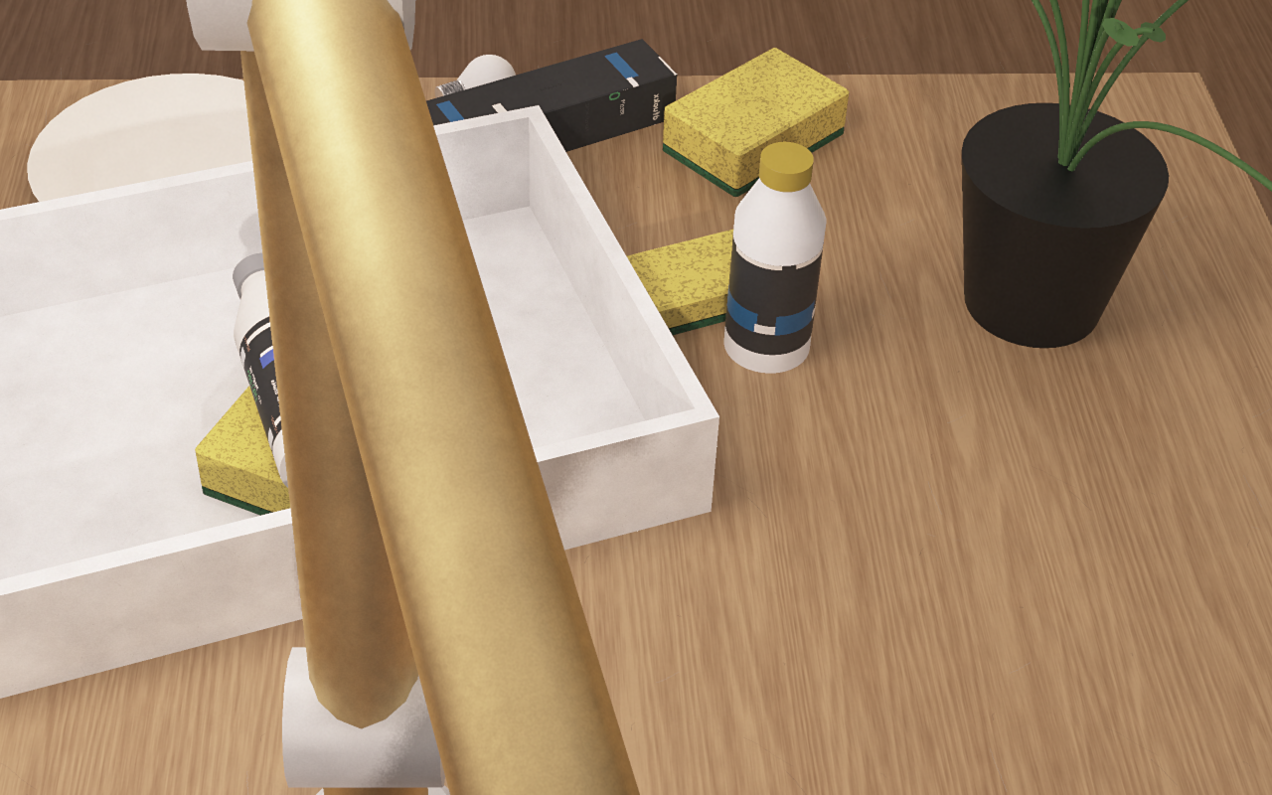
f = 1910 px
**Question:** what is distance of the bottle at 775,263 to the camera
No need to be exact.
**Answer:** ~1099 mm.

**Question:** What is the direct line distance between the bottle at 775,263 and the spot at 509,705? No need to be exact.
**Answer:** ~661 mm.

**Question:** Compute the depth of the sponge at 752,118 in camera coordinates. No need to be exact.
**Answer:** ~1283 mm.

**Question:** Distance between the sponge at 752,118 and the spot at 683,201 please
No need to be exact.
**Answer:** ~73 mm.

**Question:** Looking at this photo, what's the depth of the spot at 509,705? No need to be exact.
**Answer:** ~466 mm.

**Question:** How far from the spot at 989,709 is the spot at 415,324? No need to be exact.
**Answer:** ~558 mm.

